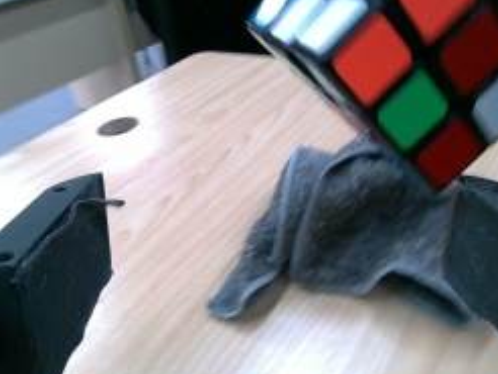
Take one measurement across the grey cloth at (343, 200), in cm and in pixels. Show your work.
Physical size ≈ 8.5 cm
Edges: (342, 292), (344, 148)
Apparent size = √((344 - 342)² + (292 - 148)²) = 144 px
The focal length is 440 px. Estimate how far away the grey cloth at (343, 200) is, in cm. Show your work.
Distance from the camera = focal length · physical size / apparent size = 440 · 8.5 / 144 = 26.0 cm
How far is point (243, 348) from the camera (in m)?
0.242
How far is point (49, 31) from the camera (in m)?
1.593
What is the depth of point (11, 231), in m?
0.077
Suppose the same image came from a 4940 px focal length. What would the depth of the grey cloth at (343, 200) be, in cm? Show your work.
Distance from the camera = focal length · physical size / apparent size = 4940 · 8.5 / 144 = 291.6 cm
